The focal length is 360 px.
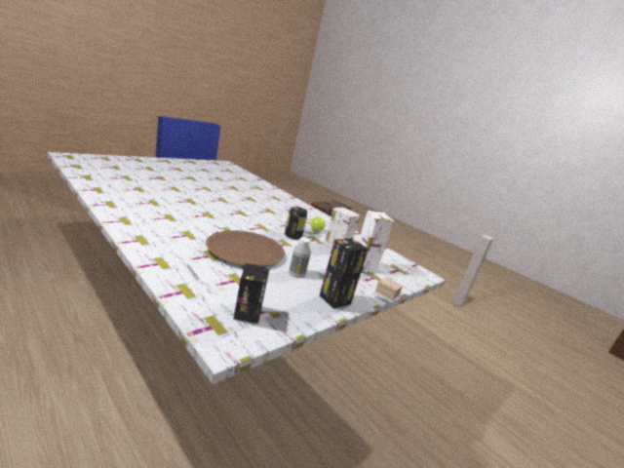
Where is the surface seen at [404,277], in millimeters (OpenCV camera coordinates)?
(336, 158, 1312)

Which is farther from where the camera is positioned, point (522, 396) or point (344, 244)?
point (522, 396)

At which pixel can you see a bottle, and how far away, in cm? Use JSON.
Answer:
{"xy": [300, 258], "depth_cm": 109.7}

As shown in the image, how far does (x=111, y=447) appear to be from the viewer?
44.03 inches

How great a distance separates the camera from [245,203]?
166.7 cm

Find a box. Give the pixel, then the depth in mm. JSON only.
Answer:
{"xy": [343, 272], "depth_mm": 964}

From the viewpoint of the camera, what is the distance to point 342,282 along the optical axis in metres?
0.978

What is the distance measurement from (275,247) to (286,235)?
0.477 feet

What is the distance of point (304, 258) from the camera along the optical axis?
1.099 meters

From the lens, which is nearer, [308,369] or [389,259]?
[389,259]

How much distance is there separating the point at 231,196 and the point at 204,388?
84.2 cm

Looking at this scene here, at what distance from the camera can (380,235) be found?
1220mm

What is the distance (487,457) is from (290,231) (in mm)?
1172

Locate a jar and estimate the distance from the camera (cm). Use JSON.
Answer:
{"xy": [295, 222], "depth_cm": 136.9}

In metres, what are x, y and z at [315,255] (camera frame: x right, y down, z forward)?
(0.012, 0.080, 1.306)

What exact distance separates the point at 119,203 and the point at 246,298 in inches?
31.40

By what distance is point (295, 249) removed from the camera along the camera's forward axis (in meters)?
1.103

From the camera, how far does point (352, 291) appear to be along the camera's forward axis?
3.352ft

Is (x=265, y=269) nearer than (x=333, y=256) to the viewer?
Yes

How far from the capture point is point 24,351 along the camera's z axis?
136.8cm
